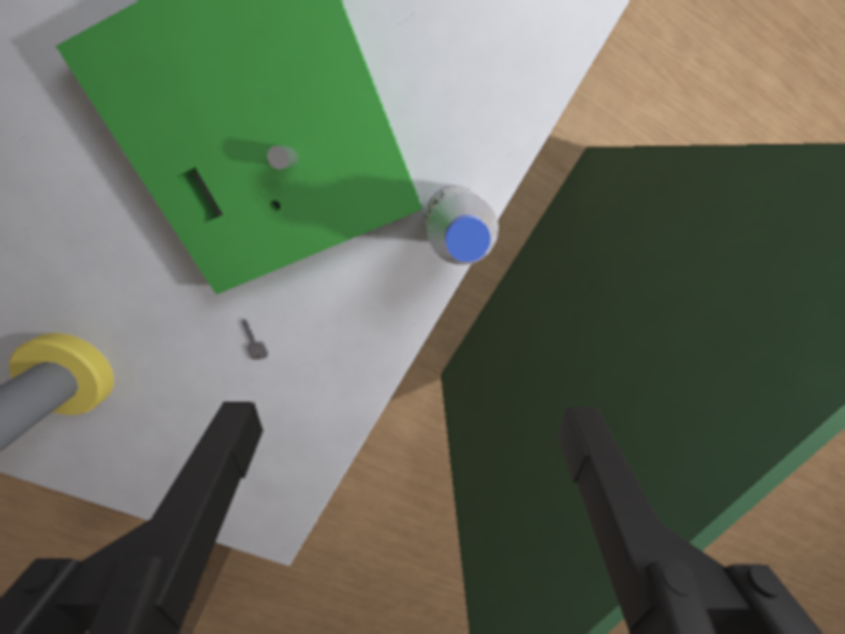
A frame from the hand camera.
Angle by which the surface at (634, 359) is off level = 90 degrees
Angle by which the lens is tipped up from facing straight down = 23 degrees
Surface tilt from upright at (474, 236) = 90 degrees
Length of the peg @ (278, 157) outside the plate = 24 millimeters
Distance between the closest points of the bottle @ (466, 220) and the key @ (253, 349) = 205 millimeters
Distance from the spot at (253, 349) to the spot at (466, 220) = 274 millimeters
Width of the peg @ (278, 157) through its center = 16 millimeters
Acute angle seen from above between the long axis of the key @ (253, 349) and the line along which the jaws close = 76 degrees
